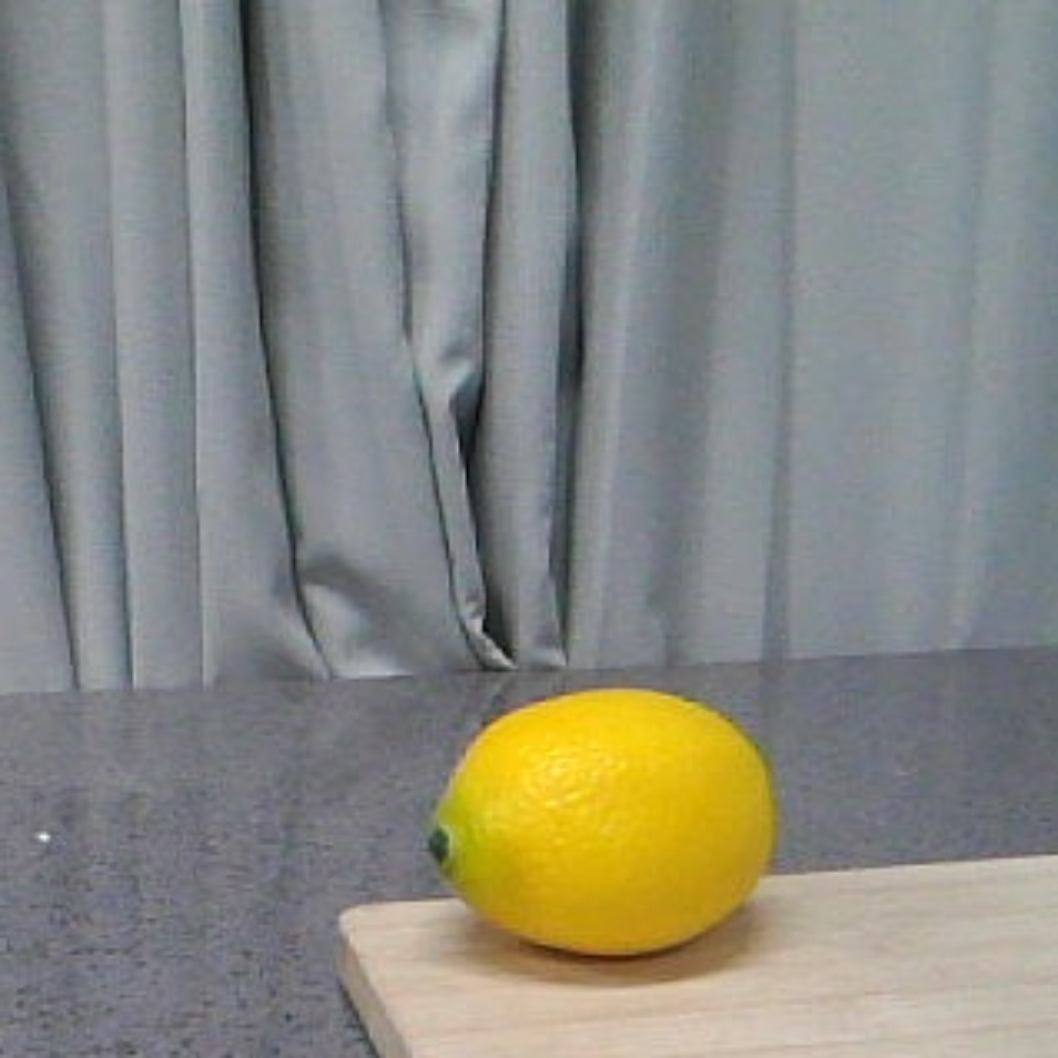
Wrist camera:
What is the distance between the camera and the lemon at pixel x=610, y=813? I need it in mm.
Approximately 373 mm.
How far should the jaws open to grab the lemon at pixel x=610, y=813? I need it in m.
Approximately 0.083 m.
